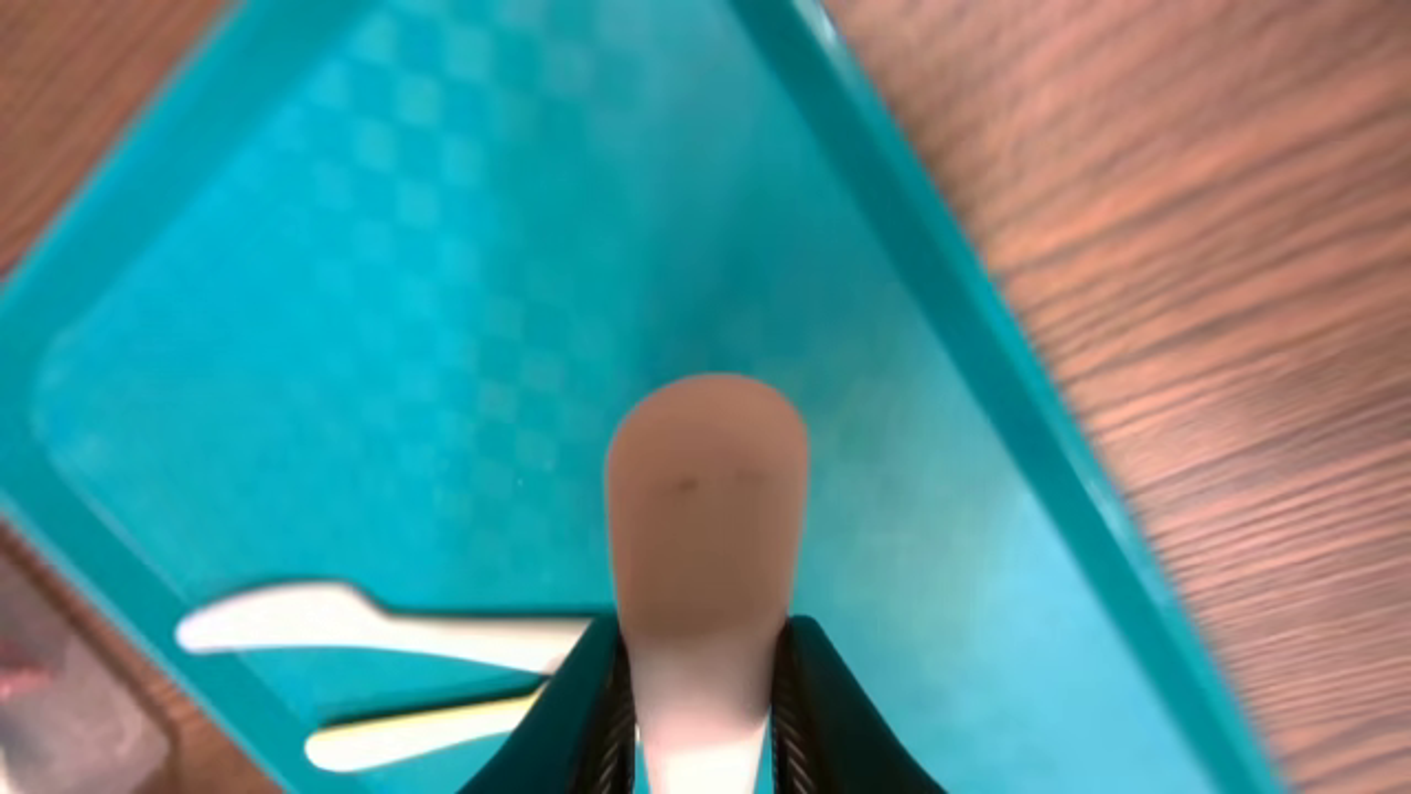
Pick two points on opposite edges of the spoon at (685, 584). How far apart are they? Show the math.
True size ≈ 2.0 cm
Opposite edges: (616, 584), (790, 584)
Size in the image = 790 − 616 = 174 px
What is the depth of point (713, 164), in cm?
16.7
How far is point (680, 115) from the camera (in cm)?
16.4
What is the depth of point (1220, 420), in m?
0.17
